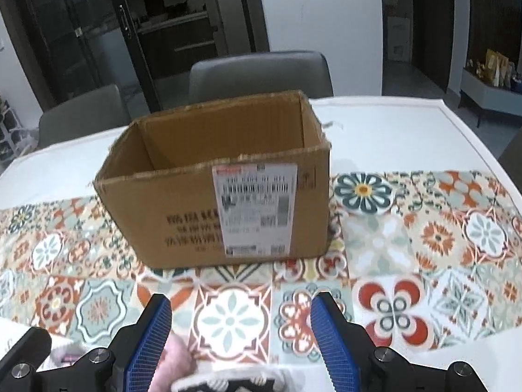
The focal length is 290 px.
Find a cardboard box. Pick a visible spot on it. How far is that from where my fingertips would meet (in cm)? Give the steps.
Where the fingertips would meet: pixel (242, 301), depth ≈ 12.9 cm
Cardboard box: pixel (252, 134), depth ≈ 36.3 cm
Ahead = object depth − fingertip depth = 36.3 − 12.9 = 23.4 cm
Right of the fingertips ≈ 1.5 cm
Down from the fingertips ≈ -15.3 cm
Distance = √(ahead² + right² + down²) = √(23.4² + 1.5² + (-15.3)²) = 28.0 cm
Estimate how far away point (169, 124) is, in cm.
35.8
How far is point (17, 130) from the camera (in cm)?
147.2
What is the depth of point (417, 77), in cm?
232.4
